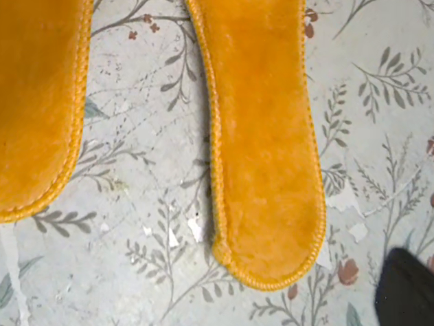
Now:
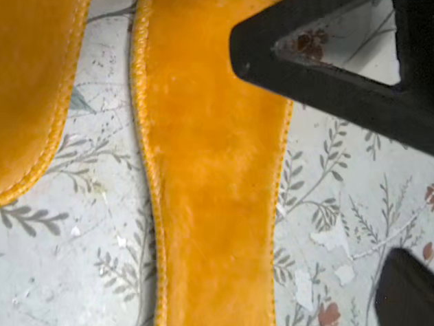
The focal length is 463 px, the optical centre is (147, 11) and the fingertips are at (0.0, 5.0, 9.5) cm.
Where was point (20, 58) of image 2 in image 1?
[35, 79]
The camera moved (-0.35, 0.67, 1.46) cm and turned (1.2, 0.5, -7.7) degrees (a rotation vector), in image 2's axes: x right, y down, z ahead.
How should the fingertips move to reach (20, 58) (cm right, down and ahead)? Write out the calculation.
Same point in image 1: (35, 79)
Lens distortion: small, but non-square pixels can throw off triangulation
Depth by eye ~ 16.3 cm
Right of the camera ~ -4.5 cm
Down from the camera ~ 1.5 cm
From the fingertips = (right, down, depth) - fingertips = (-4.5, 1.5, 16.3) - (0.0, 5.0, 9.5) = (-4.5, -3.5, 6.8) cm
If I closed now, would that point be between the fingertips? no
